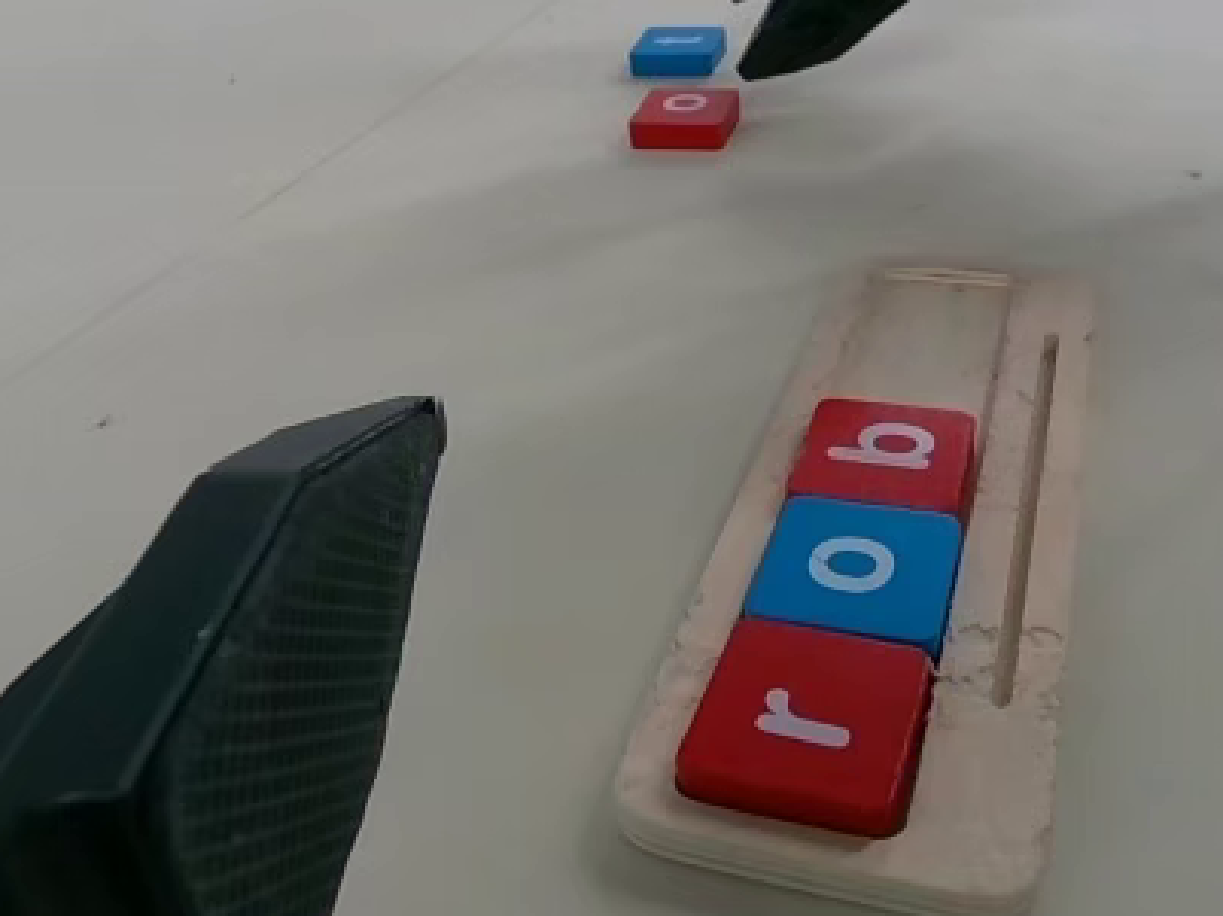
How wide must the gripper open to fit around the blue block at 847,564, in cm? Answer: About 3.0 centimetres, judging by the image.
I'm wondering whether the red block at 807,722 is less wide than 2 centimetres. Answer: no
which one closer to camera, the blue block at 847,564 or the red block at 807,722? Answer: The red block sits closer.
